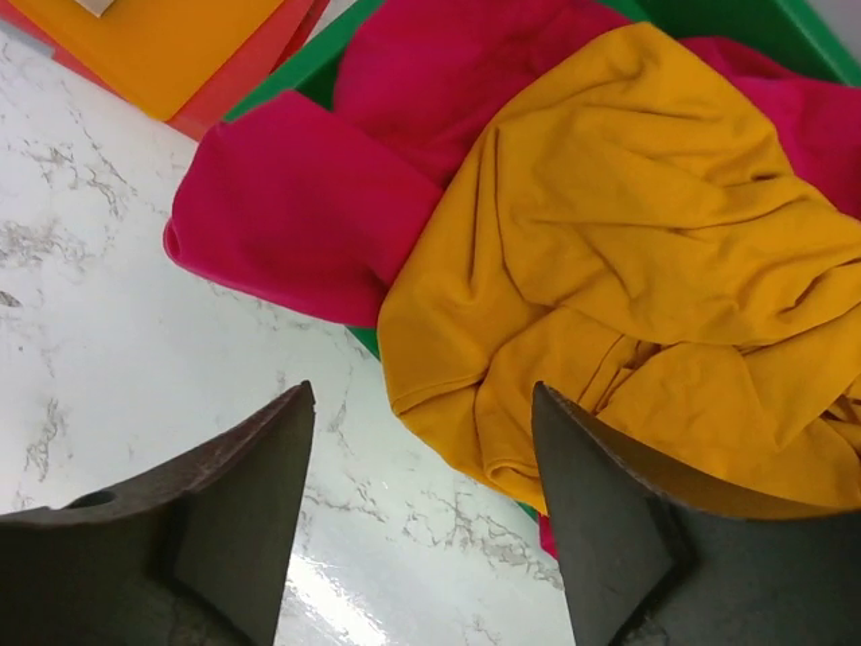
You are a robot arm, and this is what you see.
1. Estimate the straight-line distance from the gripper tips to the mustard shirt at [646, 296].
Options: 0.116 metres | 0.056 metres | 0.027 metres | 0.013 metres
0.116 metres
